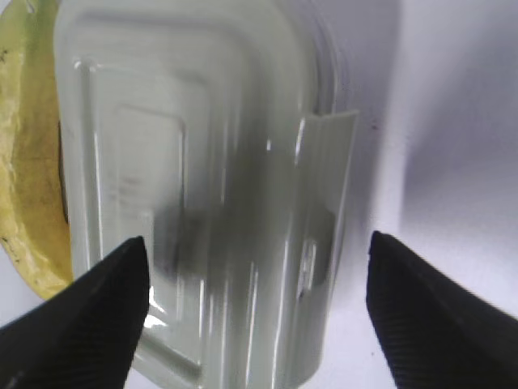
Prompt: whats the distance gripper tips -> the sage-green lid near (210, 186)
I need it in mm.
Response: 29 mm

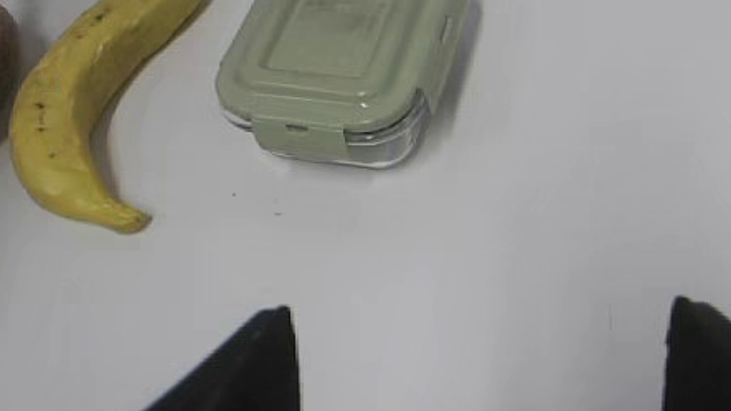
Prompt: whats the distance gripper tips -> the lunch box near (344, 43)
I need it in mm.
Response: 299 mm

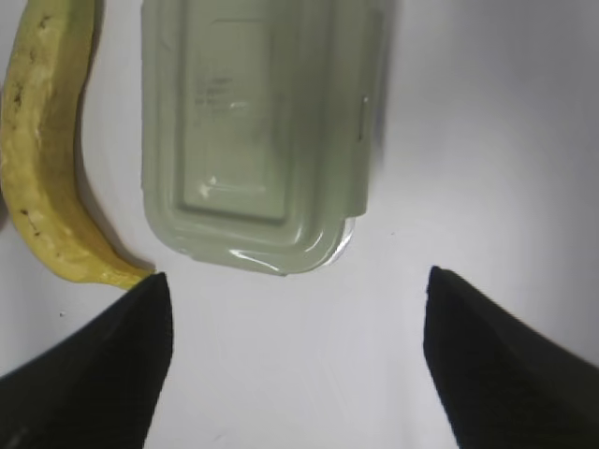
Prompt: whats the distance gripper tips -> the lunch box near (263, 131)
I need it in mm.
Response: 91 mm

